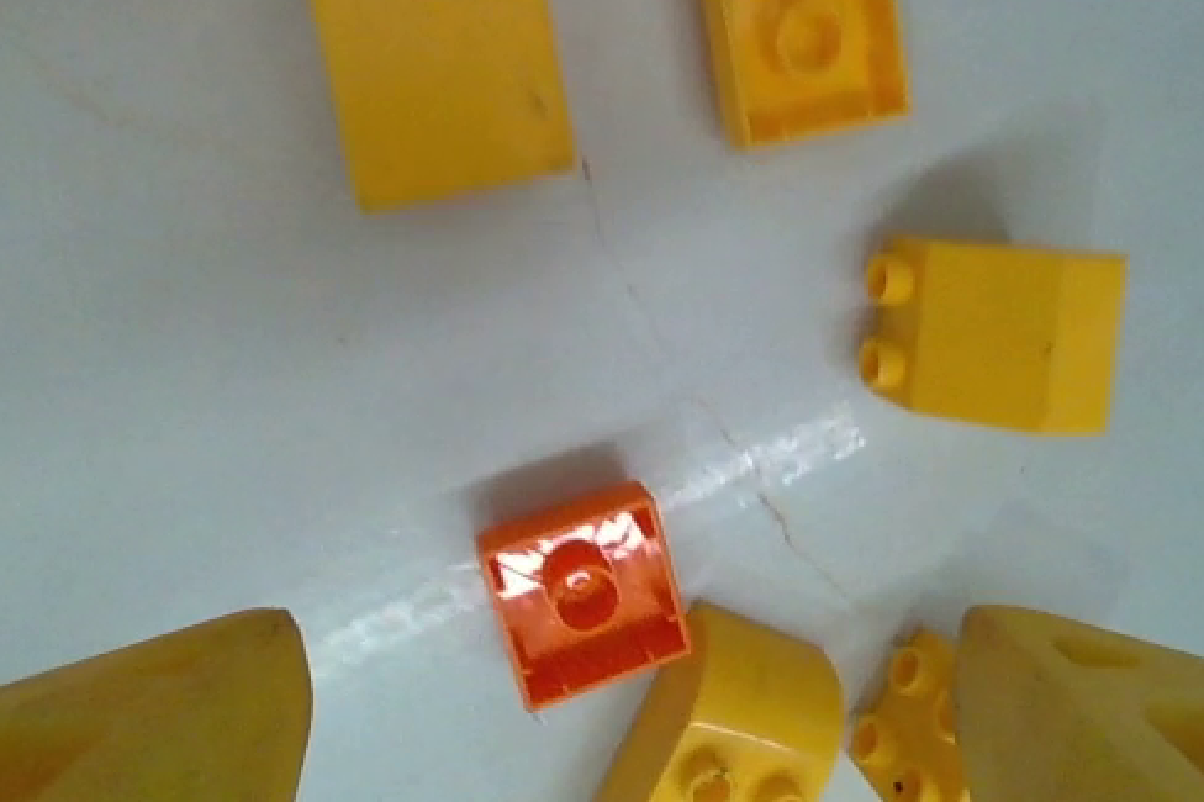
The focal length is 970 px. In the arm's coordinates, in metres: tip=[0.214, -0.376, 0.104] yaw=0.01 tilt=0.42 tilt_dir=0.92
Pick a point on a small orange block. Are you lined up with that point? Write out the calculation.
Small orange block: at (583, 591)
Going straight down, the gripper lands at: (502, 440)
Offset right in the image ≈ 0.013 m
Offset up in the image ≈ -0.026 m
Image right, in the arm's axes = (cos(yaw), sin(yaw)) = (cos(0.01), sin(0.01)) = (1.000, 0.010)
Image up, in the arm's axes = (-sin(yaw), cos(yaw)) = (-0.010, 1.000)
Move = offset right × image right + offset up × image up = 0.013 × (1.000, 0.010) + (-0.026) × (-0.010, 1.000) = (0.013, -0.026) m
New position = tip + move = (0.214, -0.376) + (0.013, -0.026) = (0.227, -0.402) m
Length of the move = √(0.013² + (-0.026)²) = 0.029 m
Lined up (within 0.02 m)? 0.029 ≥ 0.02, so no
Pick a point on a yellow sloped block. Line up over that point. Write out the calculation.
Yellow sloped block: at (704, 763)
Going straight down, the gripper lands at: (502, 440)
Offset right in the image ≈ 0.031 m
Offset up in the image ≈ -0.056 m
Image right, in the arm's axes = (cos(yaw), sin(yaw)) = (cos(0.01), sin(0.01)) = (1.000, 0.010)
Image up, in the arm's axes = (-sin(yaw), cos(yaw)) = (-0.010, 1.000)
Move = offset right × image right + offset up × image up = 0.031 × (1.000, 0.010) + (-0.056) × (-0.010, 1.000) = (0.032, -0.056) m
New position = tip + move = (0.214, -0.376) + (0.032, -0.056) = (0.246, -0.432) m
Length of the move = √(0.032² + (-0.056)²) = 0.064 m
Lined up to begin with (within 0.02 m)? 0.064 ≥ 0.02, so no
